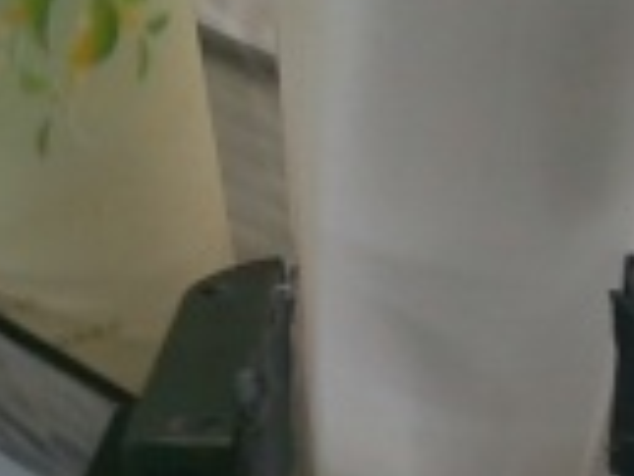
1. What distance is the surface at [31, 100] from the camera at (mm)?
Roughly 175 millimeters.
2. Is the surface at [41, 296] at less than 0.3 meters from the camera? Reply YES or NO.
YES.
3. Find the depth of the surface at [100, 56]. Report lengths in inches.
7 inches or so.
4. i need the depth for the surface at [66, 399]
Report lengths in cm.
It's 19 centimeters away.
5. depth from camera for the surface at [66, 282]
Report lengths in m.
It's roughly 0.20 meters from the lens.
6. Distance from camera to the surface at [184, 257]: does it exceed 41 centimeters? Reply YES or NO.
NO.
